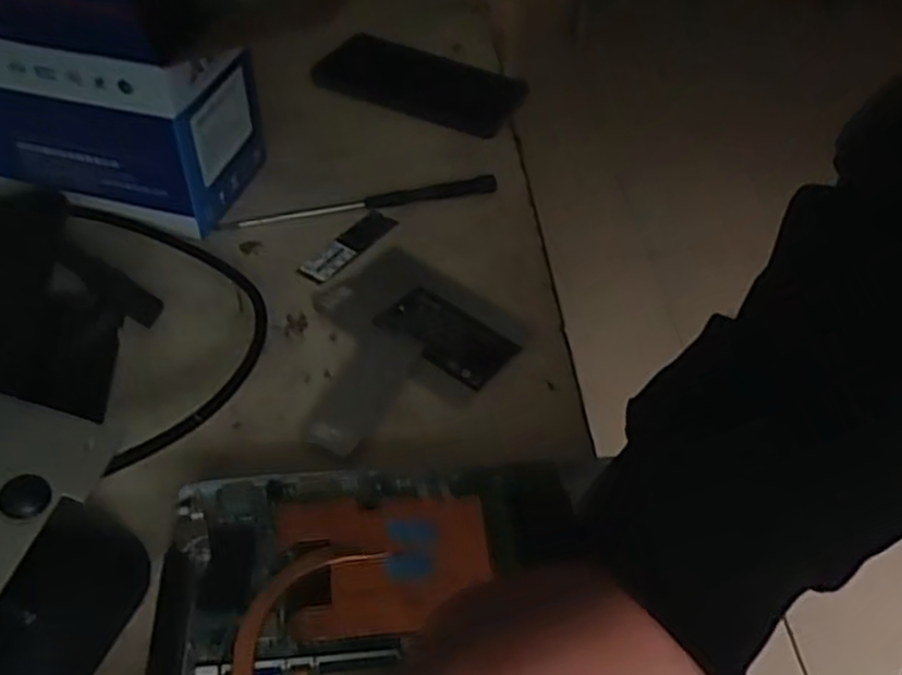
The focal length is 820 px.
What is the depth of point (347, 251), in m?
0.518
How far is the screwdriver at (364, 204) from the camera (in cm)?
54.4
